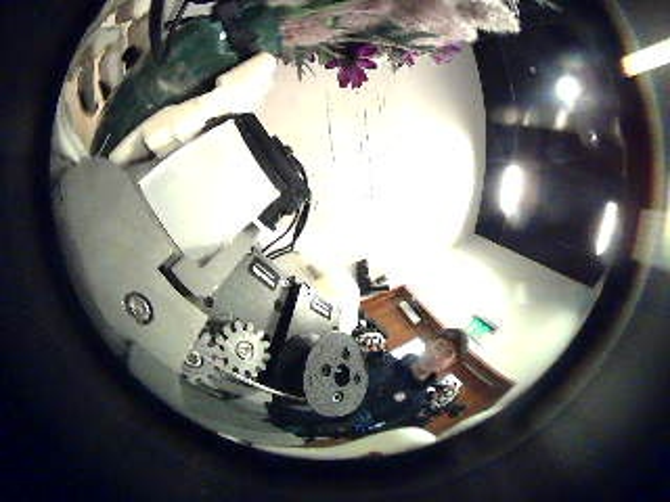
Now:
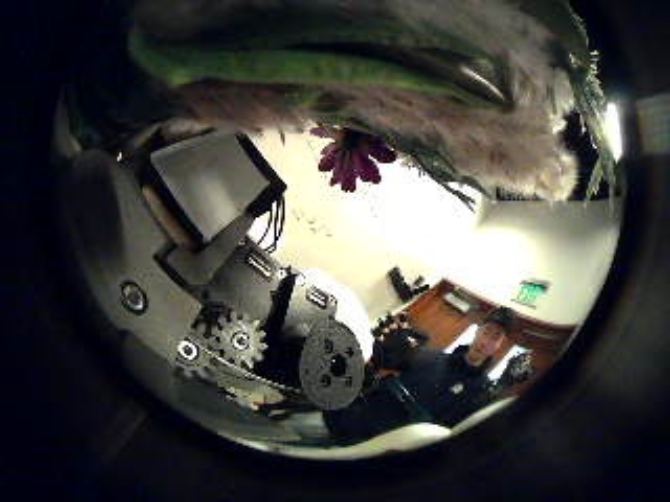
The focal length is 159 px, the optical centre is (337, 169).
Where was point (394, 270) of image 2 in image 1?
[362, 262]
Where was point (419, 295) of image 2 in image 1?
[376, 293]
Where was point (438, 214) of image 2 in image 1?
[420, 224]
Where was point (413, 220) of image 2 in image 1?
[396, 221]
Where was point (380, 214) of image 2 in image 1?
[369, 204]
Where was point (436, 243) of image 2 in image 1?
[408, 250]
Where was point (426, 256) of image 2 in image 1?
[395, 258]
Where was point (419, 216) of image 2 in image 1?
[403, 220]
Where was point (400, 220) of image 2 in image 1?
[386, 217]
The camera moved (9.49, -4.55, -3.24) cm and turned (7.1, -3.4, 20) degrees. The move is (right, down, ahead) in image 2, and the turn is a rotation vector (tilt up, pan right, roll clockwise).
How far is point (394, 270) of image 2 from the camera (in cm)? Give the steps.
In image 1: (362, 262)
Lens distortion: too large to triangulate
Estimated depth ≈ 113.9 cm
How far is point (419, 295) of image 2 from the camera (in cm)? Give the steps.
In image 1: (376, 293)
Lens distortion: too large to triangulate
Estimated depth ≈ 113.3 cm
